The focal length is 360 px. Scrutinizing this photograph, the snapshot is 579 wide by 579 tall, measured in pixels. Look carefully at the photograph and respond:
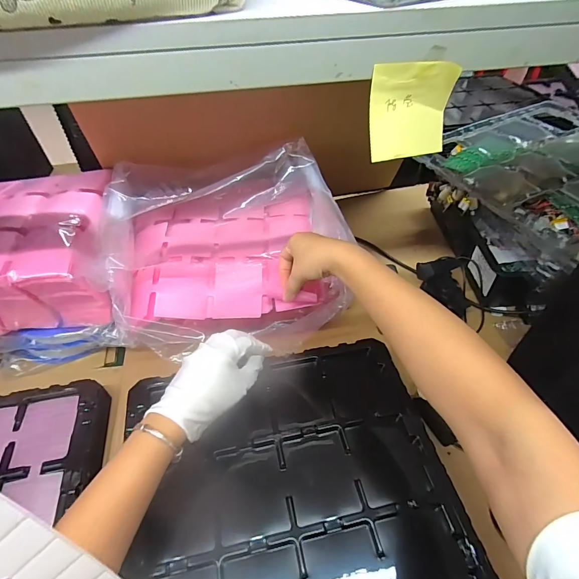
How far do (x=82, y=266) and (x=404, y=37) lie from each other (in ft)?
1.48

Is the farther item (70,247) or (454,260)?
(454,260)

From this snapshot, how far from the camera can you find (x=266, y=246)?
0.57 meters

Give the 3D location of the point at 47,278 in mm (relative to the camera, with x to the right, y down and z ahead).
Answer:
(-310, -14, 455)

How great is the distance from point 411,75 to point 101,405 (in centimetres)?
55.4

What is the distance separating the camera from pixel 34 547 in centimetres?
14.4

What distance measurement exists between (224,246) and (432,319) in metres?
0.36

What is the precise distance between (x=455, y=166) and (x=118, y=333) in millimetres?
686

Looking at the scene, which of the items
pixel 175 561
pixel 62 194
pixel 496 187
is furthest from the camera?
pixel 496 187

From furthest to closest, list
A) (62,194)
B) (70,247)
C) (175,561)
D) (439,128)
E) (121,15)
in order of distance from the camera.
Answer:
(62,194)
(70,247)
(175,561)
(439,128)
(121,15)

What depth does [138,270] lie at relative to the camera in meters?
0.57

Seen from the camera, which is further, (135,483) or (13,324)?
(13,324)

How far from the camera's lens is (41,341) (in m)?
0.56

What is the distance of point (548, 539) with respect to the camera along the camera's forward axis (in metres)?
0.21

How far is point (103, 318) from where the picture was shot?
56.7 centimetres

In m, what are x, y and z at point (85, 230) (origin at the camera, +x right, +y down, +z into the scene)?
(-0.299, -0.087, 0.521)

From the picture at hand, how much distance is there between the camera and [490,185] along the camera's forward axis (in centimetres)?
64.7

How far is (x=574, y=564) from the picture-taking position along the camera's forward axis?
0.20 m

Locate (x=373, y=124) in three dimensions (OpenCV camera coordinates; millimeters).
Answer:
(74, -145, 313)

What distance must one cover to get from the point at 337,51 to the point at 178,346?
39.6 centimetres

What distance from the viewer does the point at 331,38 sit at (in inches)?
10.71

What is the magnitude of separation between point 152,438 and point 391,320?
263 mm

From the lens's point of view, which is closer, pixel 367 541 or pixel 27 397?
pixel 367 541
